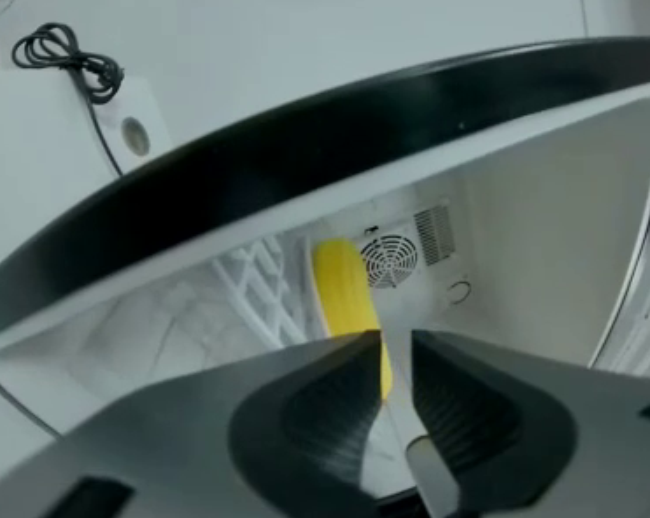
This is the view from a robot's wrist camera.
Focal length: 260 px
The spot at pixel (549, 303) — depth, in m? 0.221 m
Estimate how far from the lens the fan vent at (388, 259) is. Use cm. 32.3 cm
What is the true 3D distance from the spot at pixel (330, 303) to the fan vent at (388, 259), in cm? 12.0 cm
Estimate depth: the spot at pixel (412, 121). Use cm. 5.6 cm
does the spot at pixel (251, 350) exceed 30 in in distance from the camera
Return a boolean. False
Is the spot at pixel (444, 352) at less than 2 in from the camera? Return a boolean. False
